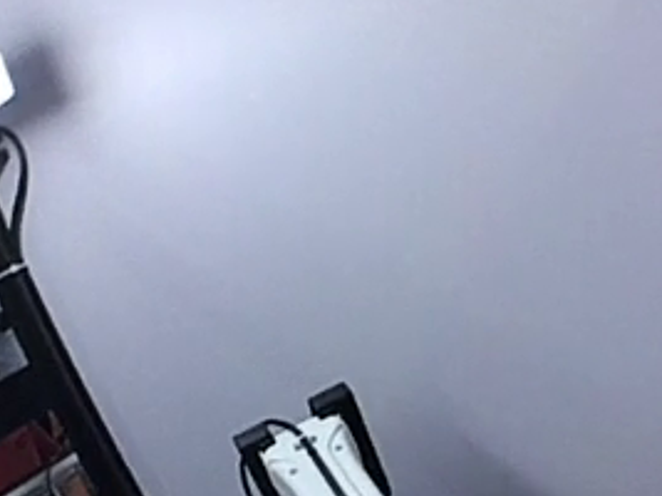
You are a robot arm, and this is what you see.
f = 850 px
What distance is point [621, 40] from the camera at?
Approximately 70.6 cm.
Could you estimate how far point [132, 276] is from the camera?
Estimated at 77.1 cm.
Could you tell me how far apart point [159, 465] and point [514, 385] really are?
Roughly 34.5 cm in a straight line.
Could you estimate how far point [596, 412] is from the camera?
It's roughly 74.6 cm from the lens.
